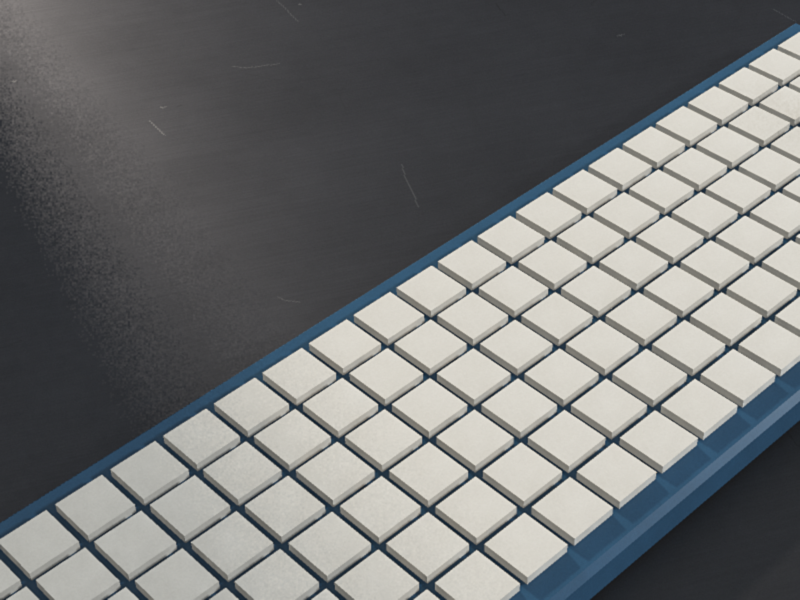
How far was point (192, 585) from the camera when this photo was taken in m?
0.407

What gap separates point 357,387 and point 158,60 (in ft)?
0.753

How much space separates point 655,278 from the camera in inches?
19.79

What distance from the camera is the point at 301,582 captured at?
407 mm

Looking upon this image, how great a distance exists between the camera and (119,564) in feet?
1.354

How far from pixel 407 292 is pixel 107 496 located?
0.399 feet

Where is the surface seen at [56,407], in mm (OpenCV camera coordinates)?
(-109, 34, 483)

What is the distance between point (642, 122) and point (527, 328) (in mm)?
128

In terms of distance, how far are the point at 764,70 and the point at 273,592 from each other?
305 millimetres

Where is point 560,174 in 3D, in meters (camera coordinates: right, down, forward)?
(0.058, -0.045, 0.547)

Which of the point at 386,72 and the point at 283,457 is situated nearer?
the point at 283,457

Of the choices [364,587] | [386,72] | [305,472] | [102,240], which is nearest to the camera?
[364,587]

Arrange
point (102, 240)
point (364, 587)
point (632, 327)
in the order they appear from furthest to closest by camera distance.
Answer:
point (102, 240), point (632, 327), point (364, 587)

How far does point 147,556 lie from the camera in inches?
16.32

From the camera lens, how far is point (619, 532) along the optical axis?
0.421m

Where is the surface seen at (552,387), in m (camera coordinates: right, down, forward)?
(0.046, 0.027, 0.461)

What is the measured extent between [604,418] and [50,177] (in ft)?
0.801

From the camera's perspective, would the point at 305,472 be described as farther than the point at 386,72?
No

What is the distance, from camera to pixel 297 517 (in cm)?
42.4

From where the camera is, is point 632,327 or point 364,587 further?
point 632,327

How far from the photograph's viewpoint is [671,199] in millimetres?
530

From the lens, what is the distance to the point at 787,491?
0.450 metres

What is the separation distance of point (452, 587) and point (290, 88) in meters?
0.275
